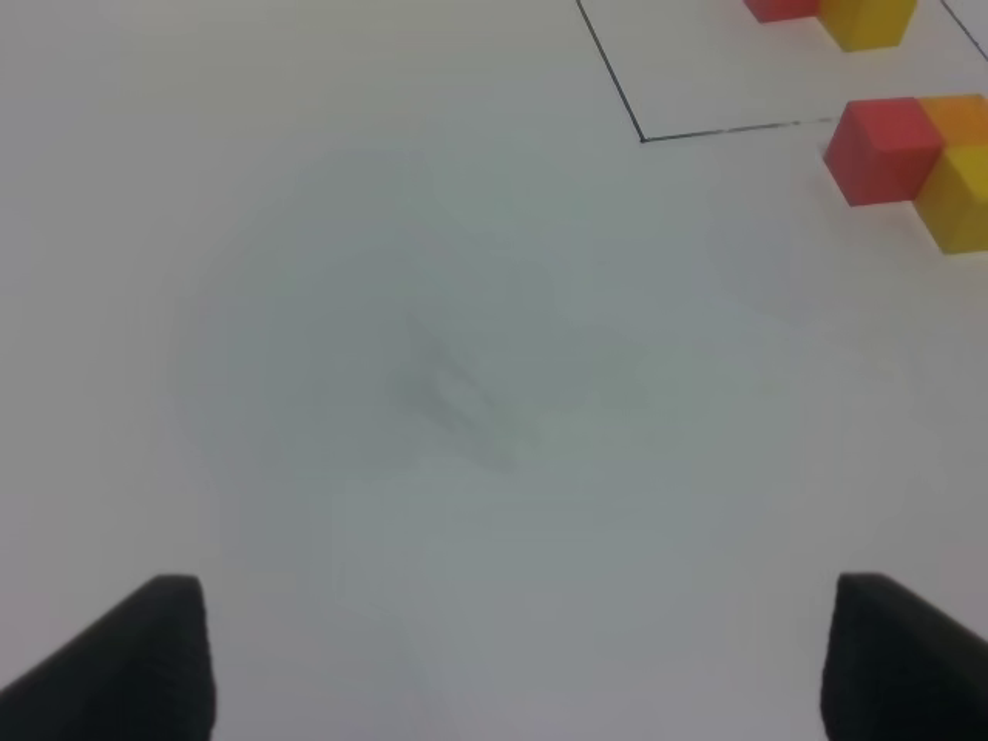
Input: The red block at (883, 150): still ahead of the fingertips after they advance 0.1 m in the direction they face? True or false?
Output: true
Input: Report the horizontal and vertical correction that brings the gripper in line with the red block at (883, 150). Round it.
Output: right by 0.17 m, then up by 0.00 m
